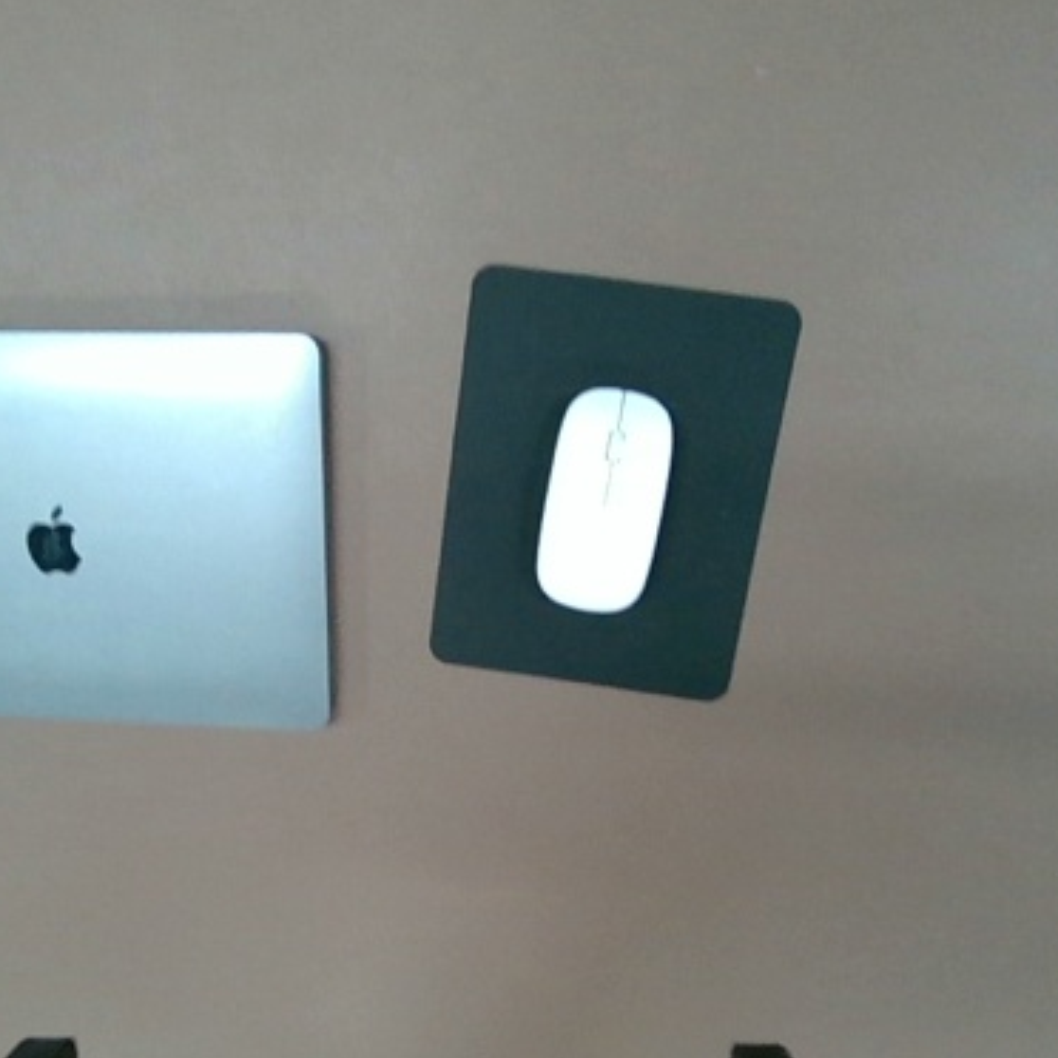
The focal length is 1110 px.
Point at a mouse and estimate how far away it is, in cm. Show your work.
Pixel: (604, 499)
Endpoints: (583, 609), (626, 391)
Size in pixels = √((626 − 583)² + (609 − 391)²) = 222 px
Actual size ≈ 11.2 cm
Depth = focal length × actual size / size in pixels = 1110 × 11.2 / 222 = 56.0 cm
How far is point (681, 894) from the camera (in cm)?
63.9
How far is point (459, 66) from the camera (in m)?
0.53
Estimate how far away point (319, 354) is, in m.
0.56
